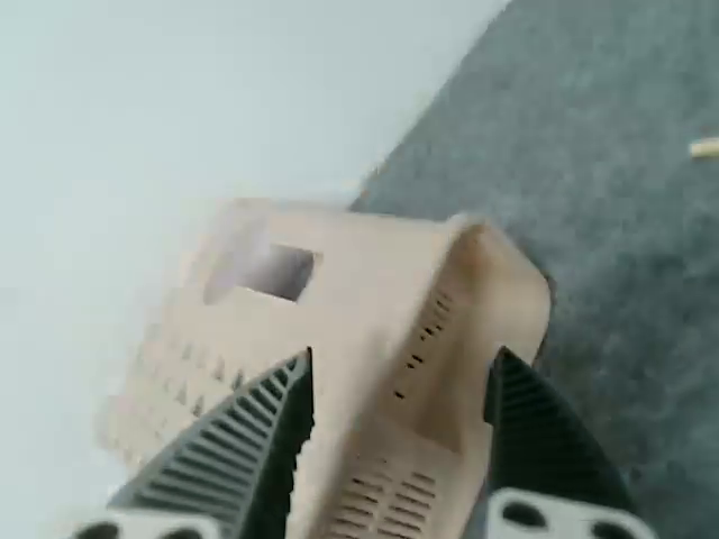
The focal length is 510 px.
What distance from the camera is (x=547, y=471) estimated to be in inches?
3.29

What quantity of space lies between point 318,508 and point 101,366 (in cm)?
23.4

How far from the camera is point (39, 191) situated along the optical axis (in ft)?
1.024

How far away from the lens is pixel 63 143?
1.012 feet

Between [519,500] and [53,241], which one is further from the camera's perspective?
[53,241]

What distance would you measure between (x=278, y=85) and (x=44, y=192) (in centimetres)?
16.1

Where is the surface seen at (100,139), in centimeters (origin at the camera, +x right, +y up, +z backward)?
(-15.1, 7.6, -31.4)

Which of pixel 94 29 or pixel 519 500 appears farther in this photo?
pixel 94 29

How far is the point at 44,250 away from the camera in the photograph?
0.319 m

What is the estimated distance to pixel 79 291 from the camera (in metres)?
0.329

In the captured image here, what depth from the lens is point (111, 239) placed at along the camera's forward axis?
32.9cm

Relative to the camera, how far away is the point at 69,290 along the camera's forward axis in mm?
328

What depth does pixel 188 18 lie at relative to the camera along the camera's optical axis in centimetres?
32.5

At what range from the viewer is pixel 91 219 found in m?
0.323

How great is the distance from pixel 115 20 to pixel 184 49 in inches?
1.68

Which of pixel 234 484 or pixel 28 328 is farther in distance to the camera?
pixel 28 328

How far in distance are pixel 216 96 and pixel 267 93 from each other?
0.111 feet

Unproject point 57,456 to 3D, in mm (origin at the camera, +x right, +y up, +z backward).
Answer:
(-197, -131, -348)

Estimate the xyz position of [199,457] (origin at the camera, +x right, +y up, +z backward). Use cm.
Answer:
(-2.5, -3.3, -8.7)

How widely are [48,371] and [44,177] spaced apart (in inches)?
4.89

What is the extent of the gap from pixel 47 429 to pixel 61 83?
22.2cm
